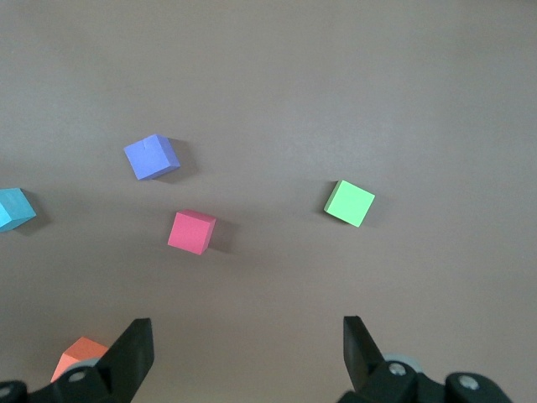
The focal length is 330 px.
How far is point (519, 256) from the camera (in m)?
0.597
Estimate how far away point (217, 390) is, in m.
0.648
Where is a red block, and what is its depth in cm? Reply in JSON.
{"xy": [85, 348], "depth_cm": 61.6}
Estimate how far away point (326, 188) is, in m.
0.601
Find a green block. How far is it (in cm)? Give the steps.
Location: (349, 201)
Edges: (331, 194), (367, 212)
Span in pixels = √((367 - 331)² + (212 - 194)²) = 40 px
Real span ≈ 6.6 cm
Depth = focal length · real span / span in pixels = 330 · 6.6 / 40 = 54.5 cm
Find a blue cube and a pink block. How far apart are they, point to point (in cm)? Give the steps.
Blue cube: at (152, 155), depth ≈ 54.4 cm
Pink block: at (193, 228), depth ≈ 55.5 cm
Difference across the image ≈ 14.0 cm
Depth difference = 55.5 - 54.4 = 1.1 cm
Distance = √(difference across the image² + depth difference²) = √(14.0² + 1.1²) = 14.0 cm
